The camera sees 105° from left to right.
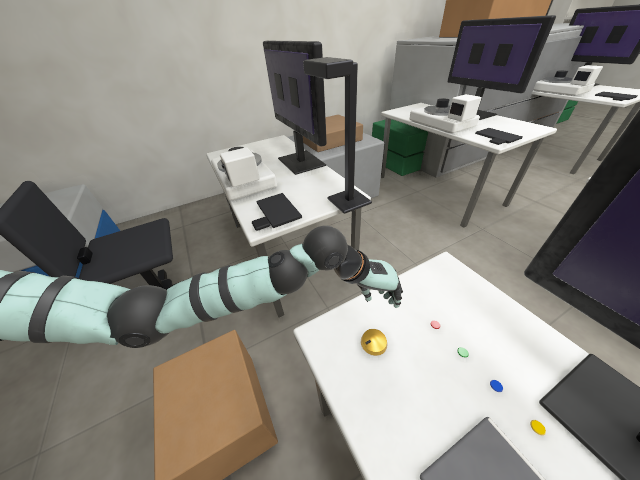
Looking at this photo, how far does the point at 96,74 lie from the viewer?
6.489 ft

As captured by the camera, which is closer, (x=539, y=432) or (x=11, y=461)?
(x=539, y=432)

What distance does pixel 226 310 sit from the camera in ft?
1.284

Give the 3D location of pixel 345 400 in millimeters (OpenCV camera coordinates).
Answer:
(66, 416, 641)

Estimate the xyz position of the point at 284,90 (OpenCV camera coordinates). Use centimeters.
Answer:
(-21.4, -90.1, 149.1)

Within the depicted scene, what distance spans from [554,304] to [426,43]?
8.470 ft

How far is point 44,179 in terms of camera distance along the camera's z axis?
2.180 meters

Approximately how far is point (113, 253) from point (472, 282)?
74.39 inches

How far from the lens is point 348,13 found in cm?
257.3

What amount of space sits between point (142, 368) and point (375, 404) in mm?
1510

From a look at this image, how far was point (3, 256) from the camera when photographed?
5.334 ft

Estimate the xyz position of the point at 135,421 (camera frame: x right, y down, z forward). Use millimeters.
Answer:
(-950, 935, 1274)

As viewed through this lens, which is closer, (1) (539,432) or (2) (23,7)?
(1) (539,432)

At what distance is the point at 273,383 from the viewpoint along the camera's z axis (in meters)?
1.367

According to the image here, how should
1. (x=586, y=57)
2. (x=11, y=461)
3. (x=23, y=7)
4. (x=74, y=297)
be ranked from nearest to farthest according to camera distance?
(x=74, y=297)
(x=11, y=461)
(x=23, y=7)
(x=586, y=57)

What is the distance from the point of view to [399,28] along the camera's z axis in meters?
2.907

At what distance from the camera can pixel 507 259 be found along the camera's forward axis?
193.2 centimetres

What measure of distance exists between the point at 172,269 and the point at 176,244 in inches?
13.39

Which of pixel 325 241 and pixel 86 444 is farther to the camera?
pixel 86 444

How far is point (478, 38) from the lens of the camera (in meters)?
2.056

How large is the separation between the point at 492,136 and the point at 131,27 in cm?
290.0

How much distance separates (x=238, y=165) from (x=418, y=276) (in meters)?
1.029

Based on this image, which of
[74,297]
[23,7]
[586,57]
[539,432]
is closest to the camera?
[74,297]
